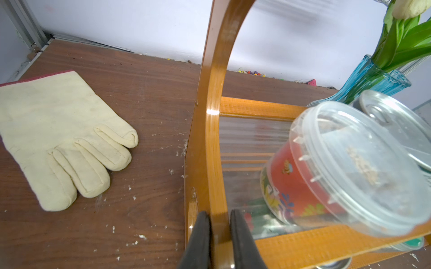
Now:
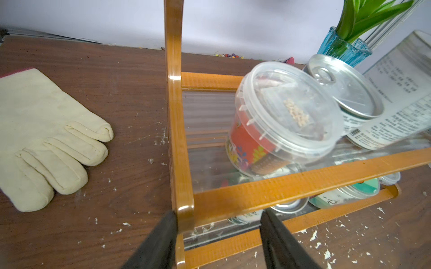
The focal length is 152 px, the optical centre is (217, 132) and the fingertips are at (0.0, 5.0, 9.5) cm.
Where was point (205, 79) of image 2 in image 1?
[236, 105]
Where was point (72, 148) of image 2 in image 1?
[99, 151]
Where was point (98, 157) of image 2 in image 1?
[122, 162]
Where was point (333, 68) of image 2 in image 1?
[385, 106]
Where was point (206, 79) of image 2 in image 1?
[237, 105]
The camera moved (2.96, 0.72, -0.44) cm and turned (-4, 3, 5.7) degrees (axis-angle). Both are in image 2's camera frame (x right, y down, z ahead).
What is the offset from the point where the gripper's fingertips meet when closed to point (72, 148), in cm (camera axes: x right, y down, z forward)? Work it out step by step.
Match in image 1: (99, 151)
Lens distortion: small
Corrected for the turn = (99, 151) rotated by (4, -3, -5.7) degrees = (89, 153)
Disparity in x = 89 - 72 = 17 px
Pixels from centre = 89 - 217 = -128 px
Depth = (focal length * move right - pixels from centre * move ahead) / disparity = (152 * 2.96 - (-128) * (-0.44)) / 17 = (449.92 - 56.32) / 17 = 393.6 / 17 = 23.2 cm
Right of the camera ≈ -22.2 cm
Down from the camera ≈ 2.3 cm
From the fingertips = (right, down, depth) - fingertips = (-22.2, 2.3, 23.2) - (0.0, 5.0, 9.5) = (-22.2, -2.7, 13.7) cm
Would closing now pinch that exact spot? no
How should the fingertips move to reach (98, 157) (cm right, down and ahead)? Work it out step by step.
Match in image 1: (122, 162)
Lens distortion: small
Corrected for the turn = (122, 162) rotated by (4, -3, -5.7) degrees = (115, 162)
Disparity in x = 115 - 98 = 17 px
Pixels from centre = 115 - 217 = -102 px
Depth = (focal length * move right - pixels from centre * move ahead) / disparity = (152 * 2.96 - (-102) * (-0.44)) / 17 = (449.92 - 44.88) / 17 = 405.04 / 17 = 23.8 cm
Right of the camera ≈ -18.8 cm
Down from the camera ≈ 3.6 cm
From the fingertips = (right, down, depth) - fingertips = (-18.8, 3.6, 23.8) - (0.0, 5.0, 9.5) = (-18.8, -1.4, 14.3) cm
Would closing now pinch that exact spot? no
